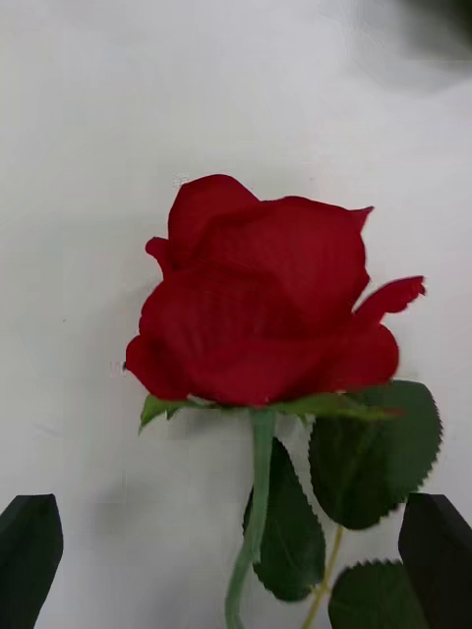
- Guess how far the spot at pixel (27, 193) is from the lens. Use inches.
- 5.9in.
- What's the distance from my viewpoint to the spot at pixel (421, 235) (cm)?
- Looks like 19.0cm.
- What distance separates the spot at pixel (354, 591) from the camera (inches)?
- The depth is 6.1in.
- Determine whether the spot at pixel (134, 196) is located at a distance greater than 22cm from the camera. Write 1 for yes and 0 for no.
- 0
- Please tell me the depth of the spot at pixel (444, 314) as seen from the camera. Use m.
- Roughly 0.186m.
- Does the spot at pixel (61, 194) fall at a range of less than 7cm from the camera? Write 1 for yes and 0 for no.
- 0
